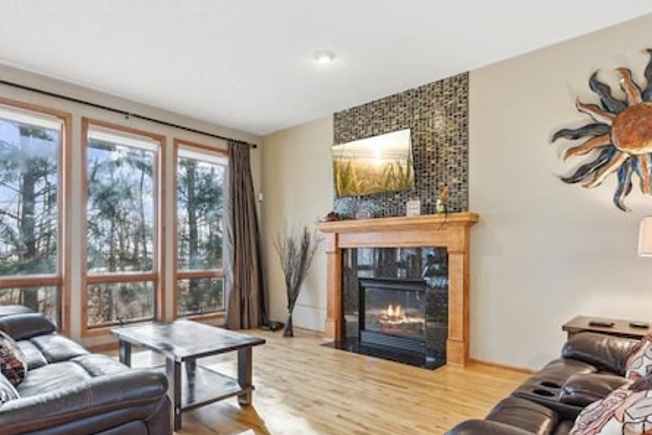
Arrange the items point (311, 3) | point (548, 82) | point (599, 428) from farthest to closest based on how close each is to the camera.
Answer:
1. point (548, 82)
2. point (311, 3)
3. point (599, 428)

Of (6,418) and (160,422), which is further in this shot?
(160,422)

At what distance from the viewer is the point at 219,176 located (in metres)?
5.56

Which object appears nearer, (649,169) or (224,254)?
(649,169)

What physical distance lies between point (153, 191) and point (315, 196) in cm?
200

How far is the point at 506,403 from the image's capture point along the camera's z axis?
1.77 metres

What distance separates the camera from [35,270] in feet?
12.7

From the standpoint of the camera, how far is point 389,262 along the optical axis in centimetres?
443

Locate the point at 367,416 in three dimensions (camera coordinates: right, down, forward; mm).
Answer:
(268, 1321, 2592)

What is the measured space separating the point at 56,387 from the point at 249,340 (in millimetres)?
1129

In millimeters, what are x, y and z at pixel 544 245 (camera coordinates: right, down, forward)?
(1843, 248, 3453)

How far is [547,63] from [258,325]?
443 cm

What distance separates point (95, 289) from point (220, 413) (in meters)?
2.49

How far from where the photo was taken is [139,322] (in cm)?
457

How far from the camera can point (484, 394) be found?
301 cm

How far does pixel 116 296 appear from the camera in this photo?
442cm

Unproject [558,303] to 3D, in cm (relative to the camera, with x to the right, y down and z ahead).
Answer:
(193, 73, 336)

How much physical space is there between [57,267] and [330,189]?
3114 millimetres

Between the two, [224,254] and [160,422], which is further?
[224,254]

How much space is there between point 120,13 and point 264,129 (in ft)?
9.45

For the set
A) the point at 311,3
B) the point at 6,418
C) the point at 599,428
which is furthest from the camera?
the point at 311,3

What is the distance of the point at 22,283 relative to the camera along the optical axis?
148 inches

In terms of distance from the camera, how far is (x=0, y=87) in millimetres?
3670
